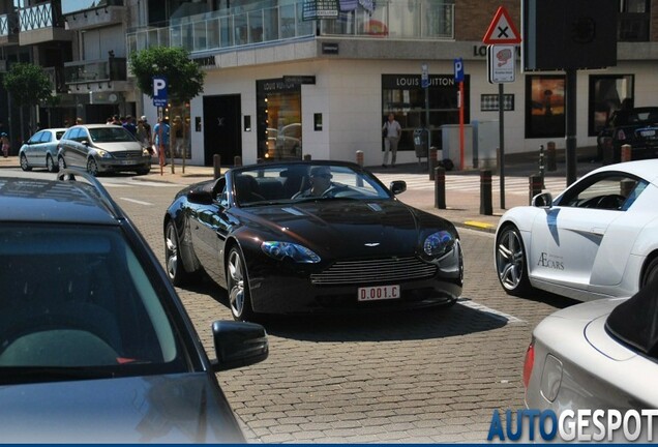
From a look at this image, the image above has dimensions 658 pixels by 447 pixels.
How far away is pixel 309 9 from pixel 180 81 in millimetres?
5600

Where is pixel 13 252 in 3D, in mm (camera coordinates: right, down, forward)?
(-1204, 113, 3434)

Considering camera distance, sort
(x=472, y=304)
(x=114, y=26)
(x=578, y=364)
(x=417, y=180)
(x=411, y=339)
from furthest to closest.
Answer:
(x=114, y=26)
(x=417, y=180)
(x=472, y=304)
(x=411, y=339)
(x=578, y=364)

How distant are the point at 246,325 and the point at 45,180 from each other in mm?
1531

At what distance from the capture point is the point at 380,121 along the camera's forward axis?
3119 centimetres

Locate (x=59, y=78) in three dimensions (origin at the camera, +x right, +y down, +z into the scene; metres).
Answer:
(-14.83, -8.00, 49.47)

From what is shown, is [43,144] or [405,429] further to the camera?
[43,144]

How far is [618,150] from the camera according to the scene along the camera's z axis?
25.2 meters

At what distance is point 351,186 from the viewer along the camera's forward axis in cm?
934

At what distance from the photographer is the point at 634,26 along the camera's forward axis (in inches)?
1410

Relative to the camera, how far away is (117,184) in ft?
88.2

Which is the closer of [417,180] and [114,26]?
[417,180]

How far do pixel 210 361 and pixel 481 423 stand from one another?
2.45 meters

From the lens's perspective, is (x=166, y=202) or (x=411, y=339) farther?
(x=166, y=202)

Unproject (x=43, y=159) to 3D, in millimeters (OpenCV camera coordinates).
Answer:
(-10713, -2392, 33781)

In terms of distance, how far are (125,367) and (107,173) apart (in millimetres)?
29366

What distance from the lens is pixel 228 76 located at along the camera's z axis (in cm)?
3522

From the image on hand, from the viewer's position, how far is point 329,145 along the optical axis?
3014 centimetres

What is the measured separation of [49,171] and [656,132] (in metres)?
21.8

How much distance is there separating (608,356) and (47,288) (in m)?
2.05

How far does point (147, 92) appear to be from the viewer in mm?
31922

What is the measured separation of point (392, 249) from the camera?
25.2 feet

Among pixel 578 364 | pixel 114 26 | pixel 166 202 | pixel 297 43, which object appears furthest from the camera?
pixel 114 26
